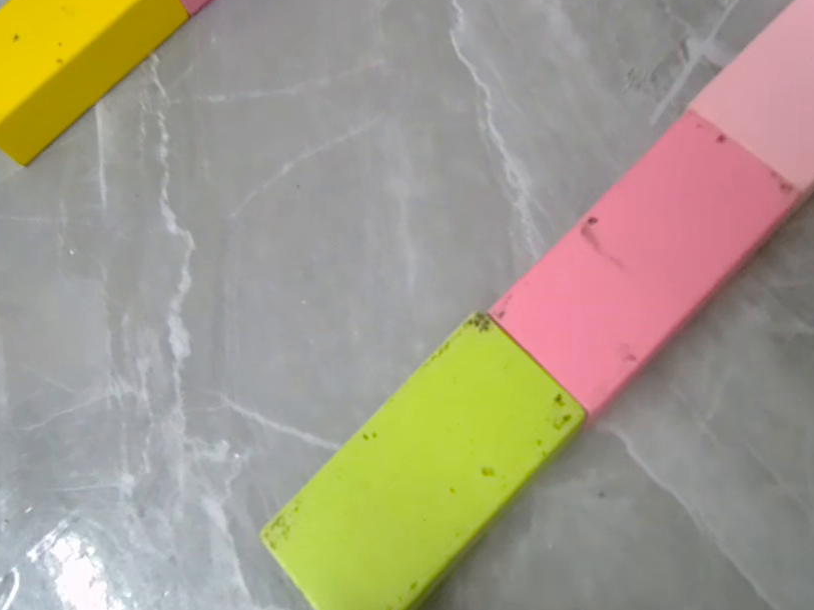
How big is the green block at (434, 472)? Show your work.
Actual size ~ 6.1 cm
Edge pixels: (309, 602), (539, 365)
Size in pixels = sqrt((539 - 309)**2 + (602 - 365)**2) = 330 px
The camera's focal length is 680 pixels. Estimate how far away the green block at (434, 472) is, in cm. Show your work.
Distance from the camera = focal length * actual size / size in pixels = 680 * 6.1 / 330 = 12.6 cm
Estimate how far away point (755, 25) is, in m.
0.162
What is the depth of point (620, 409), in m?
0.142
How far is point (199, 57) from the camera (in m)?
0.185
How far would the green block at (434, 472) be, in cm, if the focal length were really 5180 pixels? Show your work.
Distance from the camera = focal length * actual size / size in pixels = 5180 * 6.1 / 330 = 95.8 cm
